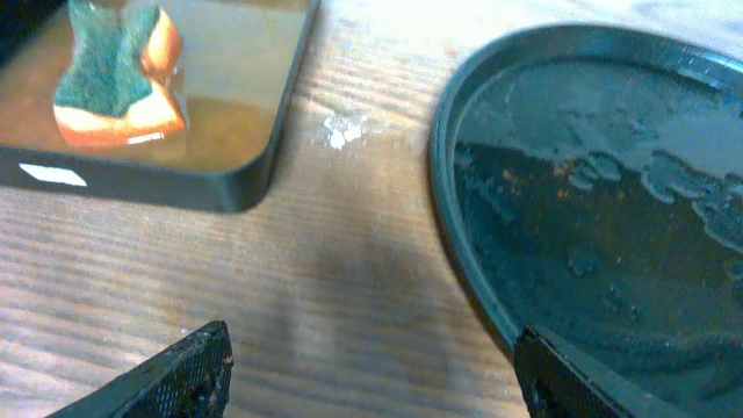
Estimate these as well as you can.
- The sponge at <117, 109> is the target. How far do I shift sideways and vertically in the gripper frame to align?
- 132 millimeters left; 34 millimeters up.
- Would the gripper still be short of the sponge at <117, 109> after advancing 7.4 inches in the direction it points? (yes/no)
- no
